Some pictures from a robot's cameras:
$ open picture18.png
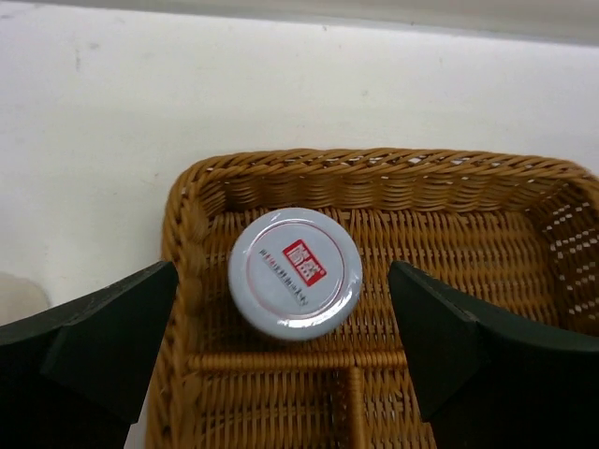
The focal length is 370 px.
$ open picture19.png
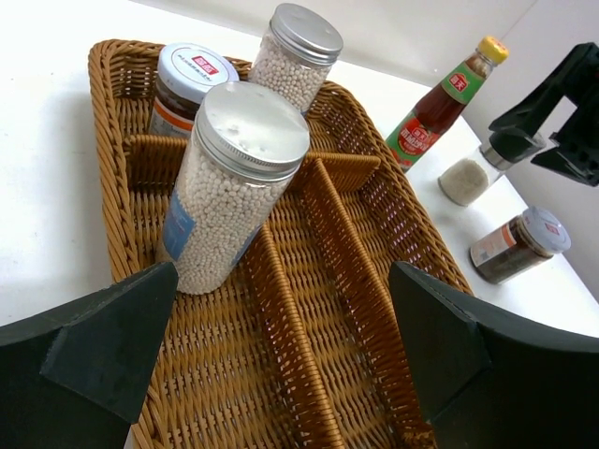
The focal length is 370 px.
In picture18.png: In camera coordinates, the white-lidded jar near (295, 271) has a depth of 17cm.
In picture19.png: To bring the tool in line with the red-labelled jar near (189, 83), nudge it left.
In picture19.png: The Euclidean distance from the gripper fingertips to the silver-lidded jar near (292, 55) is 19cm.
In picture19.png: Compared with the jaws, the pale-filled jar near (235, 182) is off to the left.
